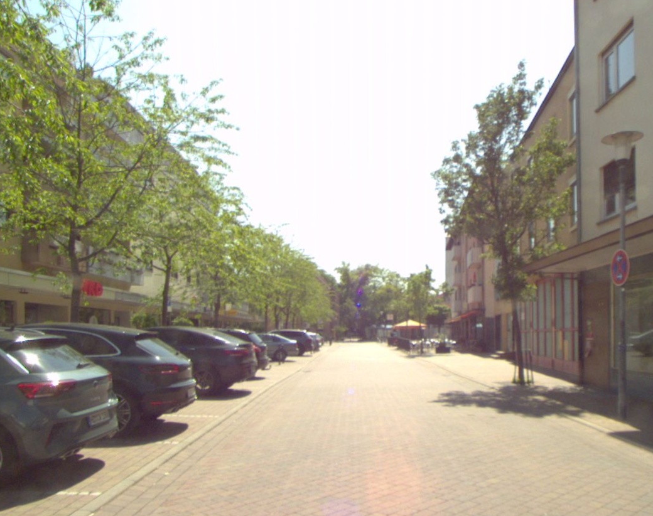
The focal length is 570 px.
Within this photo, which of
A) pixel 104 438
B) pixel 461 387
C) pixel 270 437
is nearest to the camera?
pixel 104 438

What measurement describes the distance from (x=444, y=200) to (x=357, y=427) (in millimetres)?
9219

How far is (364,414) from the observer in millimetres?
10728

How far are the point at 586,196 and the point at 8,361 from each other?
13795 millimetres

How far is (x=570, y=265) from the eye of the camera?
1282 centimetres

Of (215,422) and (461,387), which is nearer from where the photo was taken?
(215,422)

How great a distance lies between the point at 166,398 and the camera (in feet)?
26.8

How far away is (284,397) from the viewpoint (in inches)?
554

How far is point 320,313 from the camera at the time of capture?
2773 inches

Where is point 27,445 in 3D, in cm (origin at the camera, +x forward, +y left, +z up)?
(528, 275, -176)

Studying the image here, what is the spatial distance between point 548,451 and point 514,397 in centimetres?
602

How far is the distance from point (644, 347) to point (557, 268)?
2.59 meters

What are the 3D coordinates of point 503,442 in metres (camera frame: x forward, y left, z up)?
(7.93, -2.62, -2.71)

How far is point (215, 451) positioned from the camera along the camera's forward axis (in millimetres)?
8047

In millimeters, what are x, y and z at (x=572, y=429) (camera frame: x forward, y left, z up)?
(9138, -4187, -2896)

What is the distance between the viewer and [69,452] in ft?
18.3

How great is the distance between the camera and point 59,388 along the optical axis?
18.7 feet

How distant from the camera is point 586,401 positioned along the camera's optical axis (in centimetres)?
1196

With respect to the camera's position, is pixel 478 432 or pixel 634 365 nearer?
pixel 478 432

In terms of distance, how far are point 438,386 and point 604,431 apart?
24.9ft

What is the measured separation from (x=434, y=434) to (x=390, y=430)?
0.75m

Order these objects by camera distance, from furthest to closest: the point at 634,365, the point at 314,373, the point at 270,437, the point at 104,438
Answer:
the point at 314,373 → the point at 634,365 → the point at 270,437 → the point at 104,438

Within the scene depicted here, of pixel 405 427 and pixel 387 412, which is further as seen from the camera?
pixel 387 412
